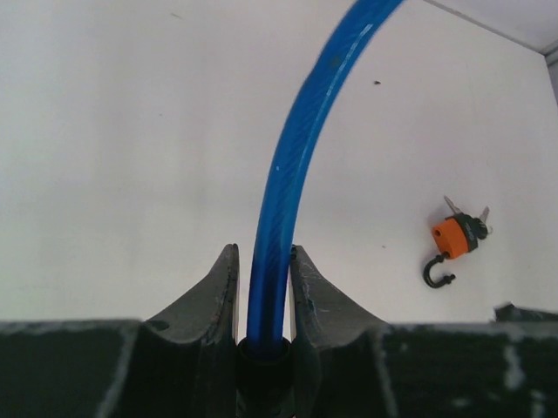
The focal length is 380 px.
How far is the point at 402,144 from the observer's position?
0.46m

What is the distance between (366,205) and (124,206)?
0.24m

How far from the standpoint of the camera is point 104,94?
31.6 cm

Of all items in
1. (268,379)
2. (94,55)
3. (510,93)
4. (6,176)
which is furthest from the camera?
(510,93)

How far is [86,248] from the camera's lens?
0.28 metres

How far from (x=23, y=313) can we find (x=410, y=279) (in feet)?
1.16

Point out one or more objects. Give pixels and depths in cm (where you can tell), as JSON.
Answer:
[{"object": "black barrel", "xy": [264, 358], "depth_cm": 11.2}, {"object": "orange padlock", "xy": [454, 237], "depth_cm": 42.3}, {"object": "blue cable", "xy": [292, 157]}]

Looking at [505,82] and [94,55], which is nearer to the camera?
[94,55]

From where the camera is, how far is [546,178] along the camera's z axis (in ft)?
1.90

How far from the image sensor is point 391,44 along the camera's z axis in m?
0.51

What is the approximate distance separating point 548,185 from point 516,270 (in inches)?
7.11

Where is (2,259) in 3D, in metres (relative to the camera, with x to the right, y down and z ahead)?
(-0.191, 0.035, 0.252)

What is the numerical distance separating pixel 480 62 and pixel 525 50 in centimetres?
14.6

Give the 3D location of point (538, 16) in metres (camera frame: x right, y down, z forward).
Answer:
(0.440, -0.327, 0.641)

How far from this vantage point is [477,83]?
0.57 m

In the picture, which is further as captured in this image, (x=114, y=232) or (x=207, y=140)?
(x=207, y=140)

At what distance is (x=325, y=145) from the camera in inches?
16.01

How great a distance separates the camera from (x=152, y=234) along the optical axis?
0.30m
